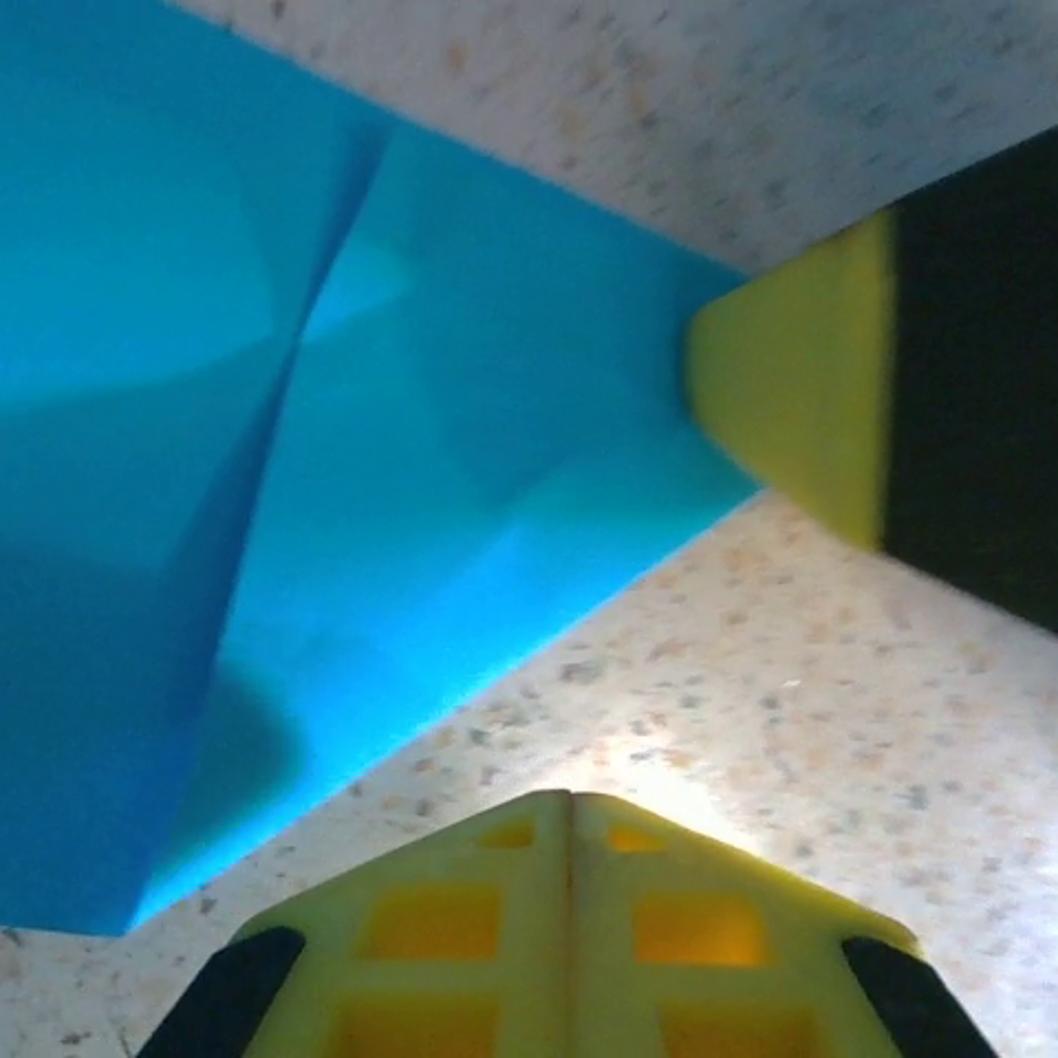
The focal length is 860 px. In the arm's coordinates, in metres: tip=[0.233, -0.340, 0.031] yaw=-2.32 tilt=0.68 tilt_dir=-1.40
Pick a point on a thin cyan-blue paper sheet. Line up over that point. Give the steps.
Thin cyan-blue paper sheet: pixel (272, 408)
Spot straight below the gripper: (504, 800)
Gap right in the picture ≈ -0.030 m
Gap up in the picture ≈ 0.048 m
Picture right, in the arm's axes = (cos(yaw), sin(yaw)) = (cos(-2.32), sin(-2.32)) = (-0.681, -0.732)
Picture up, in the arm's axes = (-sin(yaw), cos(yaw)) = (0.732, -0.681)
Move = gap right · picture right + gap up · picture up = -0.030 · (-0.681, -0.732) + 0.048 · (0.732, -0.681) = (0.056, -0.011) m
Target = tip + move = (0.233, -0.340) + (0.056, -0.011) = (0.289, -0.351) m
Length of the move = √(0.056² + (-0.011)²) = 0.057 m
Lined up to begin with (within 0.02 m)? 0.057 ≥ 0.02, so no
